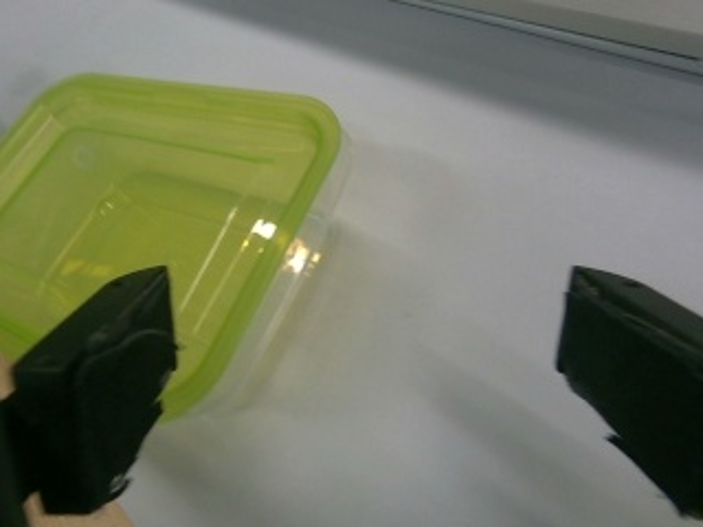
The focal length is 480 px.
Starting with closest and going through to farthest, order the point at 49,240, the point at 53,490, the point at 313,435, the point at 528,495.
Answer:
the point at 53,490 < the point at 528,495 < the point at 313,435 < the point at 49,240

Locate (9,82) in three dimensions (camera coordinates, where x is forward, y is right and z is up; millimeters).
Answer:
(308, -231, 123)

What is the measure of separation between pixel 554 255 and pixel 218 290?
0.123 metres

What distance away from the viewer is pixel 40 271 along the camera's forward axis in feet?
0.690

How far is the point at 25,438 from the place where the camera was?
0.199 feet

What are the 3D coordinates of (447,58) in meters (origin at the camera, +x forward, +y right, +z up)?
(0.218, 0.043, 0.093)

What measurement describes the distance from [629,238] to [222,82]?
0.205 meters

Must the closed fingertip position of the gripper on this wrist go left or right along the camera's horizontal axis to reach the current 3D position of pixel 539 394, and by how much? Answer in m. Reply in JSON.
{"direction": "right", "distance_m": 0.053}

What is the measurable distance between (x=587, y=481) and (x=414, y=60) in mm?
182

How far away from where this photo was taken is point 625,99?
185 millimetres

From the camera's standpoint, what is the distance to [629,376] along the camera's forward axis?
7.6 cm

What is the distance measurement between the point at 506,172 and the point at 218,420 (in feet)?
0.454

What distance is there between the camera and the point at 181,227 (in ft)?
0.679

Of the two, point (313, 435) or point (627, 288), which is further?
point (313, 435)

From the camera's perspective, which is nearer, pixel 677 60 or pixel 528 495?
pixel 528 495

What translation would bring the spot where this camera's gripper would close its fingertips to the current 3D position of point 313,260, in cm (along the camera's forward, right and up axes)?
(7.2, -1.7, 0.8)

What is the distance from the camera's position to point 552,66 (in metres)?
0.201

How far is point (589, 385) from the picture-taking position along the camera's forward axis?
0.086 metres

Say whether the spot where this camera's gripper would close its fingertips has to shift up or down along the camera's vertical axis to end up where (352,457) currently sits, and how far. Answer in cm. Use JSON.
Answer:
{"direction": "down", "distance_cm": 5.4}

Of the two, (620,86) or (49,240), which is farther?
(49,240)

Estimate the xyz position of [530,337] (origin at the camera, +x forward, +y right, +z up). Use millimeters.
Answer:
(153, 56, -23)

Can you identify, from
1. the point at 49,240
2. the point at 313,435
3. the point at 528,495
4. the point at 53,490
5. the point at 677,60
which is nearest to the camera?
the point at 53,490

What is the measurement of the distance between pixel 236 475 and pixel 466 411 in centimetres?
7.6

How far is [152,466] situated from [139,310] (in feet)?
0.359

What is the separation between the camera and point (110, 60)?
29.1 cm

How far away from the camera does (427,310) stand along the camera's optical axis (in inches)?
6.48

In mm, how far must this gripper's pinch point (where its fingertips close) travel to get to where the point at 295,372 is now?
65
